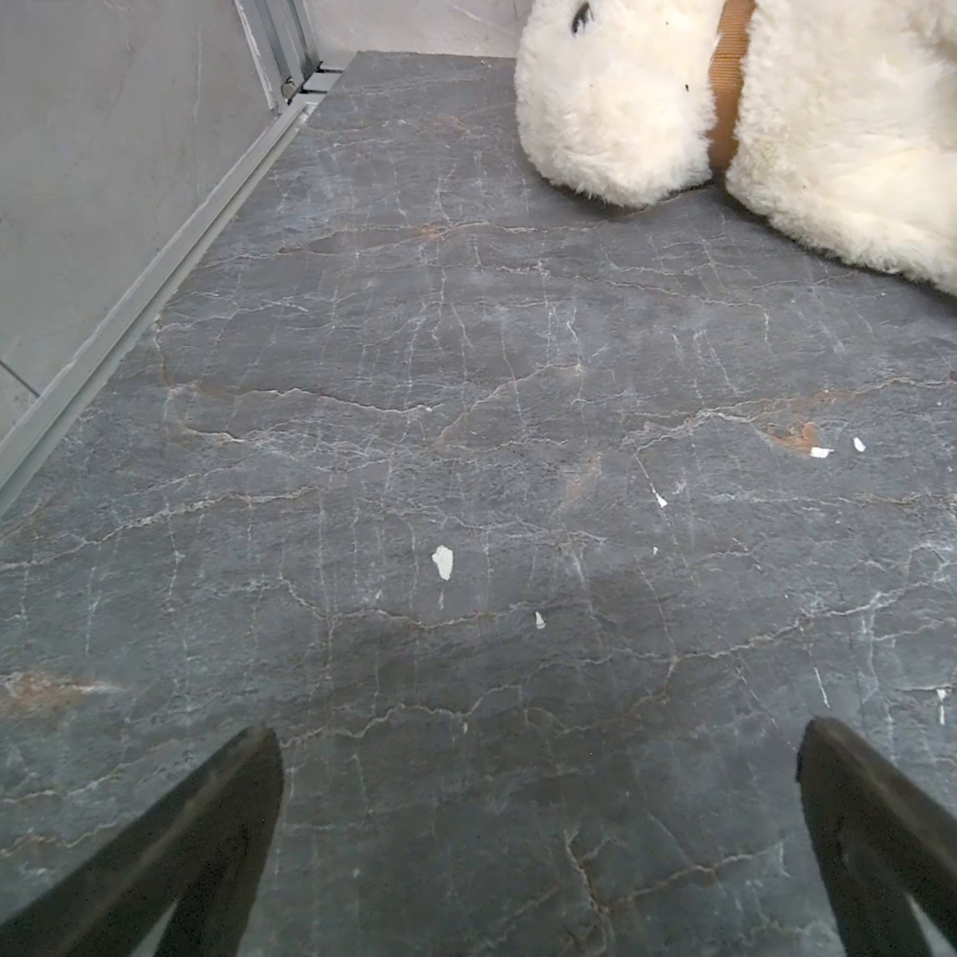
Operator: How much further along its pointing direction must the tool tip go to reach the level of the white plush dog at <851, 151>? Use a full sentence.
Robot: The approach depth from the fingertips to the white plush dog at <851, 151> is about 16.1 cm.
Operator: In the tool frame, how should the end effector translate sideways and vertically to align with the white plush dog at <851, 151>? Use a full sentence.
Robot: The alignment correction needed for the white plush dog at <851, 151> in gripper coordinates is 11.5 cm to the right and 9.3 cm up.
